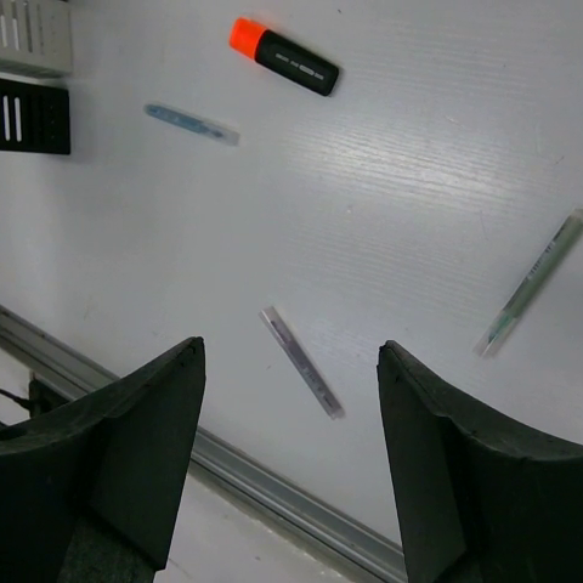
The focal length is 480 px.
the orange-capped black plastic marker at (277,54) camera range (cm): 38
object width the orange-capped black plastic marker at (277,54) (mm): 25
